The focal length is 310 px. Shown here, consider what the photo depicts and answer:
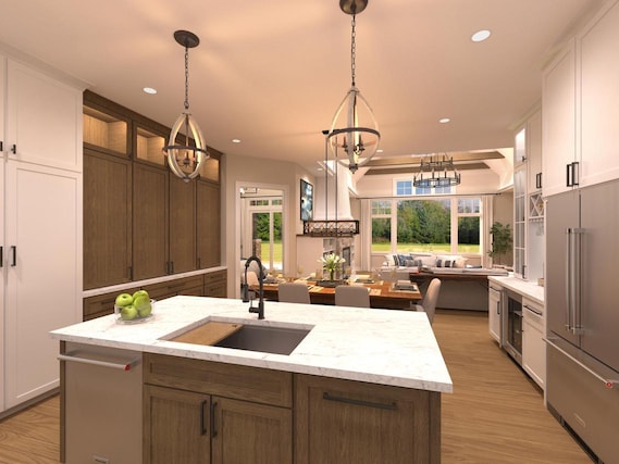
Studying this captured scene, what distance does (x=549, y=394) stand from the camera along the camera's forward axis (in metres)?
2.43

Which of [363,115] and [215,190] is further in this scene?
[215,190]

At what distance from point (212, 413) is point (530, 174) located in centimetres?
378

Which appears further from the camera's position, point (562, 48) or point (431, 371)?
point (562, 48)

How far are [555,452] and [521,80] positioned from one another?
295 cm

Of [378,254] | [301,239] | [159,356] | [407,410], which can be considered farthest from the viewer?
[378,254]

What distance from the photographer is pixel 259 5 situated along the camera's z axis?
1.89 metres

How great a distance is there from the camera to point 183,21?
2.04 meters

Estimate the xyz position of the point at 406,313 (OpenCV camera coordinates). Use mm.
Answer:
(619, 520, 1983)

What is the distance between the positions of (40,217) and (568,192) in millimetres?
4045

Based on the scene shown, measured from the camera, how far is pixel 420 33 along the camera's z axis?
2138mm

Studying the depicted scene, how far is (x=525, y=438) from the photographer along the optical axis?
2.18m

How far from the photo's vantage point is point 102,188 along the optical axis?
3.21m

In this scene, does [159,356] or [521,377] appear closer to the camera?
[159,356]

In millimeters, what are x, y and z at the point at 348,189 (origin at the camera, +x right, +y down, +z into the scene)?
(1126, -1214, 8904)

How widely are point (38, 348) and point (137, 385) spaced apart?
180 centimetres

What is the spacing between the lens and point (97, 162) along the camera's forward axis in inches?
124

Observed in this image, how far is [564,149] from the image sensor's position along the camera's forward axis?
2214 mm

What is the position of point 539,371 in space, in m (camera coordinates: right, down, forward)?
(2.05, 1.24, 2.76)

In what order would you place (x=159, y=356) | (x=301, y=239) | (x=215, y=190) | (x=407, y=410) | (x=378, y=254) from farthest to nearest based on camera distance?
(x=378, y=254) → (x=301, y=239) → (x=215, y=190) → (x=159, y=356) → (x=407, y=410)

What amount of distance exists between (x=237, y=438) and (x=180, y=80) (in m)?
2.86

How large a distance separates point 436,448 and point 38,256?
312 cm

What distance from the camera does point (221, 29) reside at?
2123 mm
